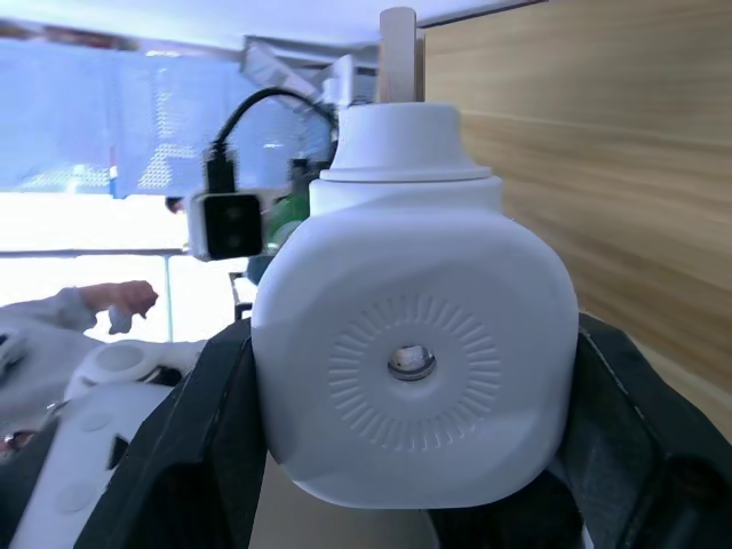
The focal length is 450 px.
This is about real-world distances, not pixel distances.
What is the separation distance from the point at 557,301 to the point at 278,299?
0.152ft

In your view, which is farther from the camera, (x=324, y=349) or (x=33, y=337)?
(x=33, y=337)

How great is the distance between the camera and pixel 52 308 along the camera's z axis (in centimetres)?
100.8

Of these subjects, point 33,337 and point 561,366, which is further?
point 33,337

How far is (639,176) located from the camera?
1.026 ft

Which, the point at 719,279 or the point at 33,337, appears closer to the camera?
the point at 719,279

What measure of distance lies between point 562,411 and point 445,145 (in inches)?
2.03

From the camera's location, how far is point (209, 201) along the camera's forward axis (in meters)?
0.267

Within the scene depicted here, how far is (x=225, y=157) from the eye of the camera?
279mm

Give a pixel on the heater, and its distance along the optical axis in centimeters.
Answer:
[414, 365], 8.2 centimeters

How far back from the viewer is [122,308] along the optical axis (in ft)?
3.330

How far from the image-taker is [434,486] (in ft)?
0.271

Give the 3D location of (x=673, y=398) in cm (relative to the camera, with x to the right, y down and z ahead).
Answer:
(4.3, 1.7, 6.3)

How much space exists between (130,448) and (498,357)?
2.27 inches

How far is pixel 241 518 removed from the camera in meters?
0.068

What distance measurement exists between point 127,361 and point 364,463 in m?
0.401

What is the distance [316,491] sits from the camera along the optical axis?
0.084m

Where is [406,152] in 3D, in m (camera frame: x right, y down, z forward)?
(0.007, -0.021, 0.077)
